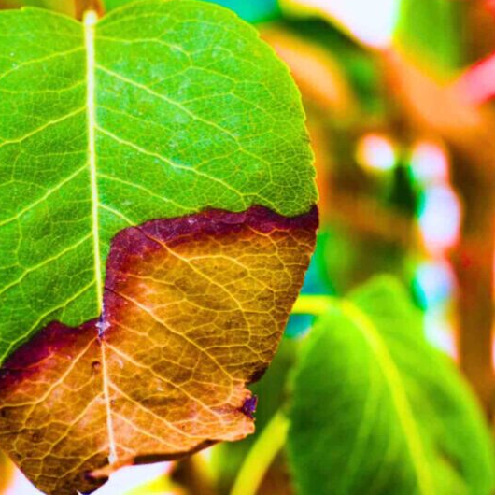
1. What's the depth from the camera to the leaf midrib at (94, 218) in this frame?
12 cm
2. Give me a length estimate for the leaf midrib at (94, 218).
6 cm
